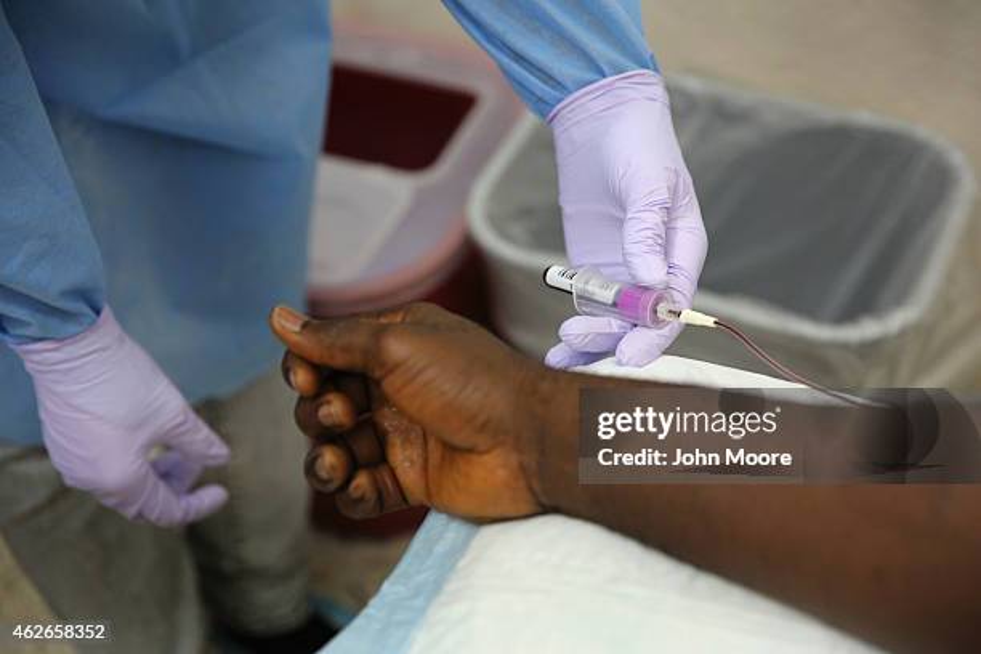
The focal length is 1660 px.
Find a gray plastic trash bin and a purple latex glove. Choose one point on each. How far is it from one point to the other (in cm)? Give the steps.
Gray plastic trash bin: at (778, 238), depth: about 151.5 cm
Purple latex glove: at (625, 209), depth: about 96.0 cm
Offset in the image plane: about 18.4 cm
Depth offset = 151.5 - 96.0 = 55.5 cm
Straight-line distance = sqrt(offset in the image plane^2 + depth offset^2) = sqrt(18.4^2 + 55.5^2) = 58.5 cm
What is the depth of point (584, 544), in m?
0.95
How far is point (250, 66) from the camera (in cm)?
109.1
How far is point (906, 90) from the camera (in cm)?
173.3
